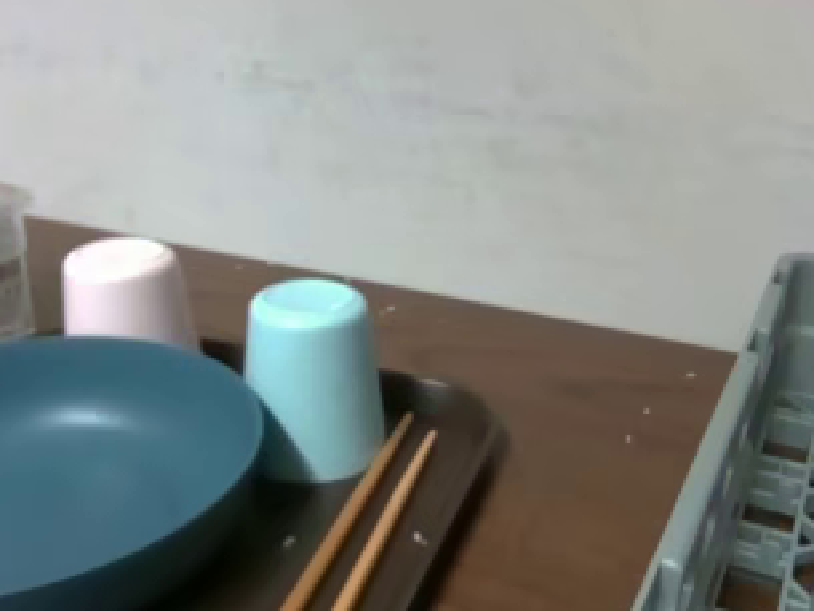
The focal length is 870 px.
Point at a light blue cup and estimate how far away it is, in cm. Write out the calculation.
Location: (313, 374)
Edge pixels: (300, 280), (323, 481)
Apparent span = sqrt((323 - 300)^2 + (481 - 280)^2) = 202 px
Physical span: about 10.0 cm
Depth = focal length * physical span / apparent span = 870 * 10.0 / 202 = 43.1 cm
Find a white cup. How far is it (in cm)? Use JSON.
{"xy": [124, 276], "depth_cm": 43.9}
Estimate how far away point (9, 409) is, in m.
0.427
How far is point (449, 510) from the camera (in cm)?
41.1
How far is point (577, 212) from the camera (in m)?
0.609
